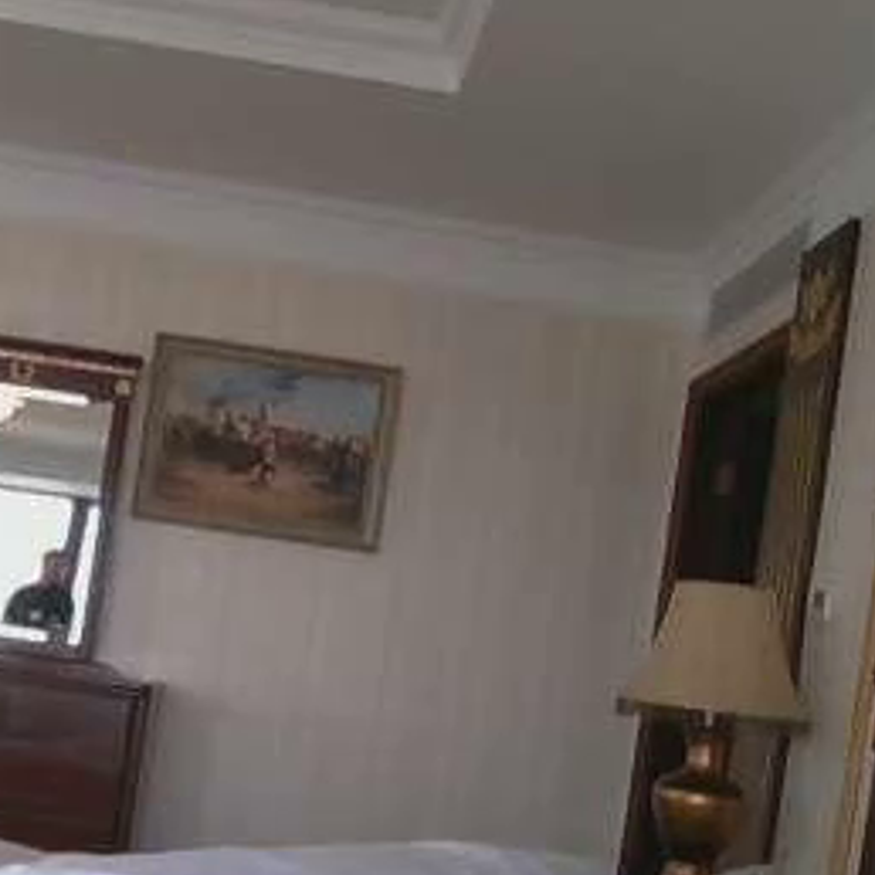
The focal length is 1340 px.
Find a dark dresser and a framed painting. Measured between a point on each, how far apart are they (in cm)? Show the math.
Dark dresser: at (18, 747), depth ≈ 370.8 cm
Framed painting: at (269, 442), depth ≈ 420.0 cm
Gap in the image plane ≈ 114.2 cm
Depth gap = 420.0 − 370.8 = 49.2 cm
Distance = √(gap in the image plane² + depth gap²) = √(114.2² + 49.2²) = 124.3 cm
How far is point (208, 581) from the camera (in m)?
4.19
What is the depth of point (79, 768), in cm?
371.3
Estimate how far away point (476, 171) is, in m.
3.79
